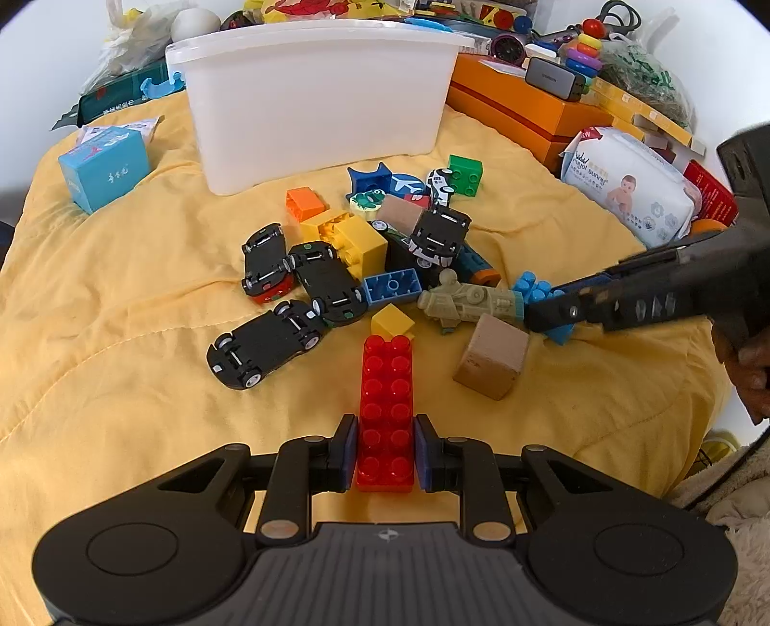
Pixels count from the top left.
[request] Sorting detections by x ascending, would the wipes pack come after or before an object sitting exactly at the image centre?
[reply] After
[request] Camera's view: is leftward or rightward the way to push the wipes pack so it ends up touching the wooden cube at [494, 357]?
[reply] Leftward
